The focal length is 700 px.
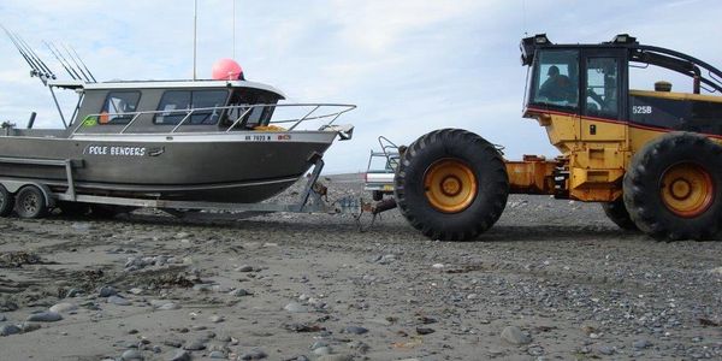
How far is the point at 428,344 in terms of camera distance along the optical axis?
4.43m

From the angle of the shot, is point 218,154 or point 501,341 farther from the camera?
point 218,154

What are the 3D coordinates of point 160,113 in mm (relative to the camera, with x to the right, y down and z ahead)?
(-3270, -1090, 11359)

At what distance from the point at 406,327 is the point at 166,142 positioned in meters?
7.23

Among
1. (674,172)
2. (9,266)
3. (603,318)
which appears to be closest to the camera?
(603,318)

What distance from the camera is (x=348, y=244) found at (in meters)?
9.36

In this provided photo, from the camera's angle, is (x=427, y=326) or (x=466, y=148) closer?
(x=427, y=326)

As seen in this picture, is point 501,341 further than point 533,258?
No

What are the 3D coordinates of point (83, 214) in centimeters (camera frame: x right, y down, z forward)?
(-520, 64, 1305)

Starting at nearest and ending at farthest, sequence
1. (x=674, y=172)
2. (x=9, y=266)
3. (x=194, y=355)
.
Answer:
(x=194, y=355)
(x=9, y=266)
(x=674, y=172)

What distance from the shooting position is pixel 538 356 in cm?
419

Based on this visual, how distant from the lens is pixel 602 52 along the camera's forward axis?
9695 millimetres

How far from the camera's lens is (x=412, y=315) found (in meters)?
5.17

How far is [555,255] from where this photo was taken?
27.3 ft

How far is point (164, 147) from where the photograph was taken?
11.0 metres

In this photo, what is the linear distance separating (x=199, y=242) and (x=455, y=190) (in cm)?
361

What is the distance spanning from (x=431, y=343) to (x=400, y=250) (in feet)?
13.6

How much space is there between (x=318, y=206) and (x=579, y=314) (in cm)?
599

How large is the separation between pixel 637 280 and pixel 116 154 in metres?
8.24

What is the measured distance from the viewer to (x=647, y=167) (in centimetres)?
898

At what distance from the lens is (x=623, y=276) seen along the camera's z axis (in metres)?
6.80

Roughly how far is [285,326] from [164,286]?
1802 millimetres

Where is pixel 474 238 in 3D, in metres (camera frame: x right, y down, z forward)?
(1.58, 0.81, 9.68)
